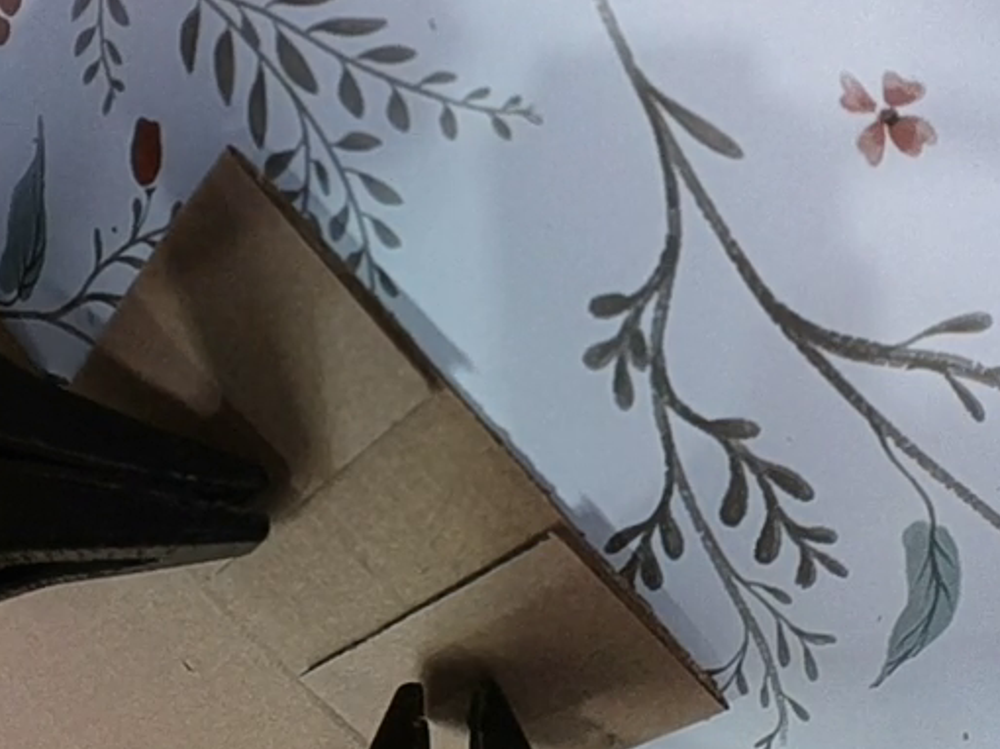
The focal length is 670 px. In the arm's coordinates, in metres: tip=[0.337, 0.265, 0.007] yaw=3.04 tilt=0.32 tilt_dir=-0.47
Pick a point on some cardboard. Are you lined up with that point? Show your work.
Cardboard: at (208, 700)
Going straight down, the gripper lands at: (453, 699)
Error right in the picture ≈ -0.050 m
Error up in the picture ≈ -0.018 m
Picture right, in the arm's axes = (cos(yaw), sin(yaw)) = (cos(3.04), sin(3.04)) = (-0.995, 0.101)
Picture up, in the arm's axes = (-sin(yaw), cos(yaw)) = (-0.101, -0.995)
Move = error right · picture right + error up · picture up = -0.050 · (-0.995, 0.101) + (-0.018) · (-0.101, -0.995) = (0.052, 0.013) m
New position = tip + move = (0.337, 0.265) + (0.052, 0.013) = (0.389, 0.278) m
Distance to move = √(0.052² + 0.013²) = 0.054 m
Lined up (within 0.02 m)? 0.054 ≥ 0.02, so no
